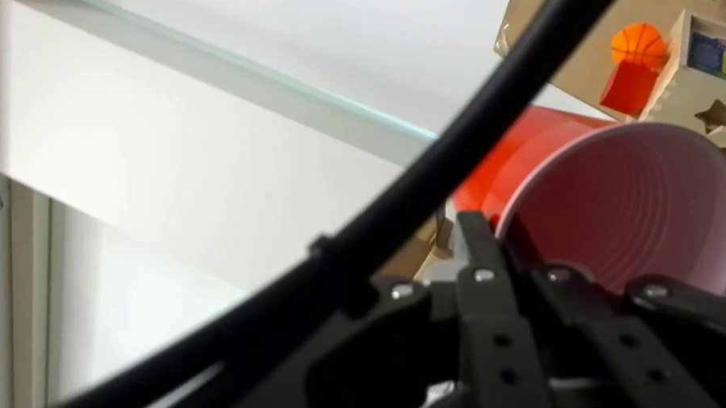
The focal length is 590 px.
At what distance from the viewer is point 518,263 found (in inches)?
5.48

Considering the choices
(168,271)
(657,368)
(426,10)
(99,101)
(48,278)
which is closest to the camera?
(657,368)

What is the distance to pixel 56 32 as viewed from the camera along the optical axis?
180.6 cm

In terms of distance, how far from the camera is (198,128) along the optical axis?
1782mm

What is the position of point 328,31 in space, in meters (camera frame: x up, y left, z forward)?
(0.492, 0.098, 1.657)

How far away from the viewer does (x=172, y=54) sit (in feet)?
5.861

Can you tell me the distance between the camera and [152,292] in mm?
2345

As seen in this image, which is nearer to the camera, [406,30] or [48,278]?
[406,30]

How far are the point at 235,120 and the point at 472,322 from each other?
1.696 meters

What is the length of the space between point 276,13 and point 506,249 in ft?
5.464

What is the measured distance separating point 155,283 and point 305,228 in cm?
85.0

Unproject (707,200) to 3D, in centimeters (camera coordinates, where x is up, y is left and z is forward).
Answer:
(0.1, -10.6, 17.7)

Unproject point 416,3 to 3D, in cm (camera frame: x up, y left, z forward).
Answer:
(52.8, -14.2, 152.2)

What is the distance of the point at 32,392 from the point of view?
2.852m

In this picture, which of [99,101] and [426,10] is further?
[99,101]

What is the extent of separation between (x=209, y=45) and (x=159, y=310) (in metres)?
1.119

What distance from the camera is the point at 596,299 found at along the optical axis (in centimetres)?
11.8

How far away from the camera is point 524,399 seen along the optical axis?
0.083 meters

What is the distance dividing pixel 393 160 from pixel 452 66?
302 mm

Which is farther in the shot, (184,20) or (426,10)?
(184,20)

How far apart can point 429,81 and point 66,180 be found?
1294 mm

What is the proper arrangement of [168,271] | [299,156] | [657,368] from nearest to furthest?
[657,368] < [299,156] < [168,271]

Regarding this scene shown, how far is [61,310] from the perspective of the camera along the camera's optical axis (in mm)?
2602
